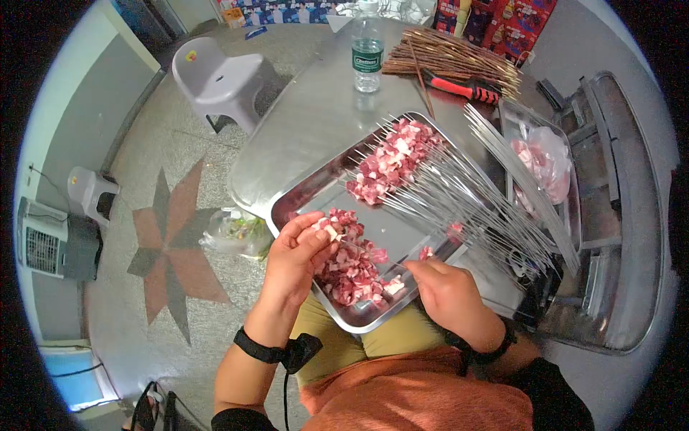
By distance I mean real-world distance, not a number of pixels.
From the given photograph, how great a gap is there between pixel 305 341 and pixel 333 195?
24.9 cm

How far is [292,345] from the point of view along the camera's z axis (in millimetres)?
261

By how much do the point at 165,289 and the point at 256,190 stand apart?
1122 millimetres

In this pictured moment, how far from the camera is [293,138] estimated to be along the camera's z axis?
1.407ft

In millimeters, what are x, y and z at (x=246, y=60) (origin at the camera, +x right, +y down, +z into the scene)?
(-574, -891, 886)

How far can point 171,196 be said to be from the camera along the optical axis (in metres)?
1.029

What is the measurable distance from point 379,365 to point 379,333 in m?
0.068

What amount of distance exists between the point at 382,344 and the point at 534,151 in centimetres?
51.3

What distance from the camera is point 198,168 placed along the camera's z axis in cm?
102.3

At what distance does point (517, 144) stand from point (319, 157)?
1.355 feet

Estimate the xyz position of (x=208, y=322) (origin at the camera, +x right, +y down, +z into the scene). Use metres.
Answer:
(-0.705, 0.507, 0.842)

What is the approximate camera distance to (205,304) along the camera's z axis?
87.0 cm

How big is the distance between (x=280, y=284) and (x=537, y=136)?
1.772ft

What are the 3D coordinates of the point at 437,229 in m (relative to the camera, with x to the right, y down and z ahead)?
(0.161, 0.016, 0.385)

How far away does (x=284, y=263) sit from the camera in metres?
0.244

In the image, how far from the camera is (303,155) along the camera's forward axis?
1.362 ft

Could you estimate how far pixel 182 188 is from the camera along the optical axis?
1.014 metres

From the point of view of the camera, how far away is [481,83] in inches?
15.84
